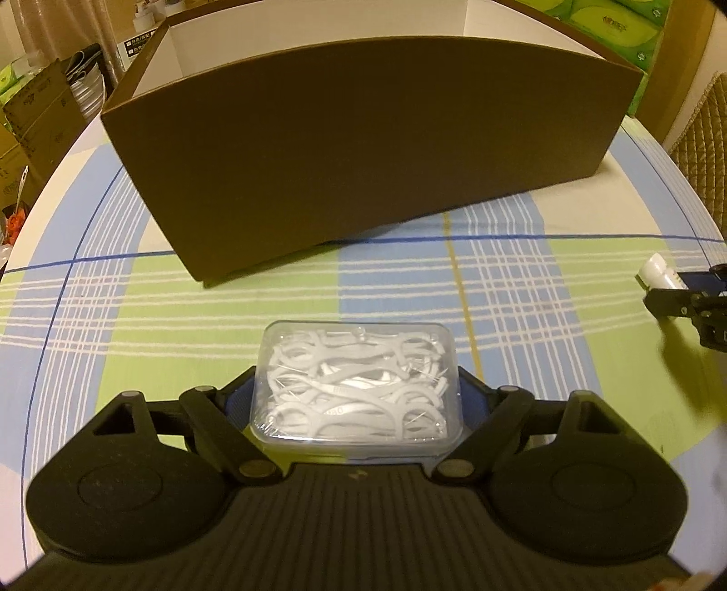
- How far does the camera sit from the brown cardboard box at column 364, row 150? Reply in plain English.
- I'd say 0.150 meters.
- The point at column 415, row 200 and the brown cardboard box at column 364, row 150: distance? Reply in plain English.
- About 0.056 meters apart.
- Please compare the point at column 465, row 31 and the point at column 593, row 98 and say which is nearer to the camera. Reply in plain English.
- Going with the point at column 593, row 98.
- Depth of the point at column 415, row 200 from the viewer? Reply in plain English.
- It's about 0.194 meters away.
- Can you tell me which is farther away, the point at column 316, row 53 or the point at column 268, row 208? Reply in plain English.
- I'd go with the point at column 268, row 208.
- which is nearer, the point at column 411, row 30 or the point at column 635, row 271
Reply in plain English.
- The point at column 635, row 271 sits closer.
